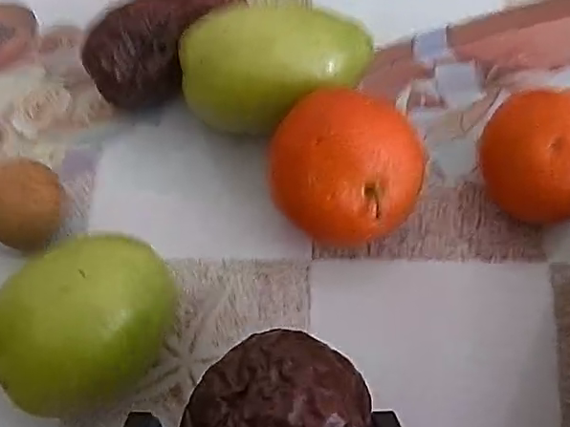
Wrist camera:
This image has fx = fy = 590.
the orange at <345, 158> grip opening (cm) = 3.7
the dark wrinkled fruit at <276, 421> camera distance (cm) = 10.4
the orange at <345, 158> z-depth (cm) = 13.1
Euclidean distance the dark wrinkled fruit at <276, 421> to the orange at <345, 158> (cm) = 6.2
